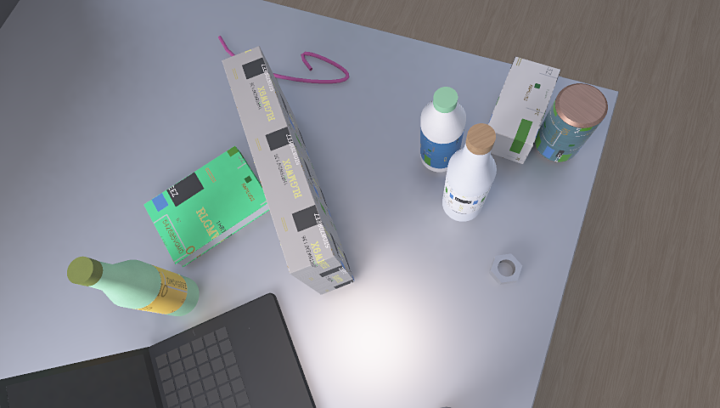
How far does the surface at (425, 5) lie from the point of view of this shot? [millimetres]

The camera is 1835mm from the surface at (425, 5).

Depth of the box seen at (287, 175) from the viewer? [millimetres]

The depth is 569mm.

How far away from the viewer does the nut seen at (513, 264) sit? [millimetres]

677mm or so.

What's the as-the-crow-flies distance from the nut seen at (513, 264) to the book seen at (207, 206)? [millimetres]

Estimated: 468mm.

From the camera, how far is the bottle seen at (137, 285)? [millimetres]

It's 580mm away.

